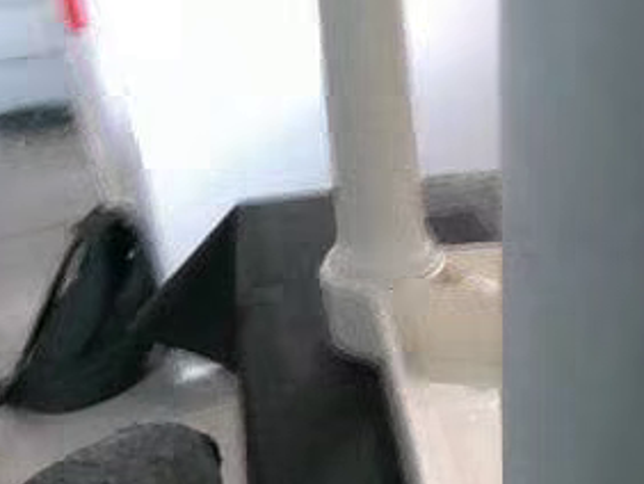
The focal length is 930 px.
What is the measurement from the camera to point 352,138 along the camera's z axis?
453 mm

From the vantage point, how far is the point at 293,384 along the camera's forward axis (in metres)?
0.48

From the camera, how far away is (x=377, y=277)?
0.47 m

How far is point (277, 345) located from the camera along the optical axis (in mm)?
524

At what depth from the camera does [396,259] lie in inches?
18.30

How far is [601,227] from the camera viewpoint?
4.9cm

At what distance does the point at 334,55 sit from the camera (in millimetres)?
443
